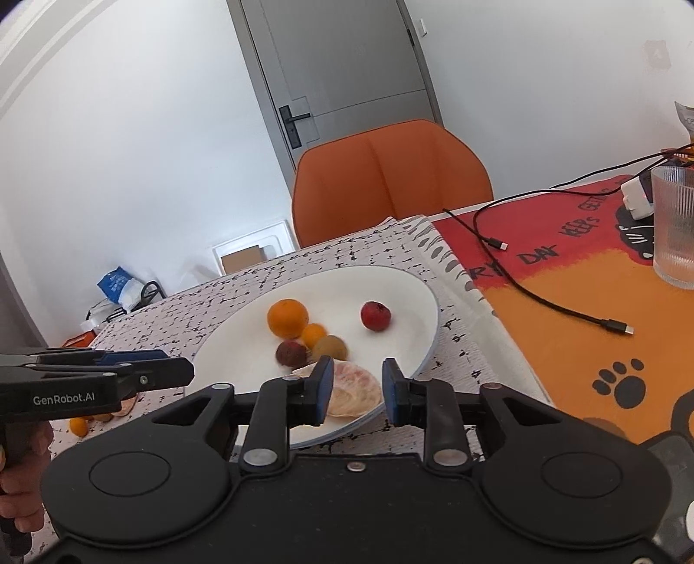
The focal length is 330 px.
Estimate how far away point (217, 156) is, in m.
1.531
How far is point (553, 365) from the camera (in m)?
0.190
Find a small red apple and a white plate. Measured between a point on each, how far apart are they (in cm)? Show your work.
Small red apple: at (374, 314), depth ≈ 25.8 cm
White plate: at (237, 355), depth ≈ 27.6 cm
Offset in the image plane ≈ 12.9 cm
Depth offset = 27.6 - 25.8 = 1.8 cm
Total distance = √(offset in the image plane² + depth offset²) = √(12.9² + 1.8²) = 13.0 cm
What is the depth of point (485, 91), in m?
0.981
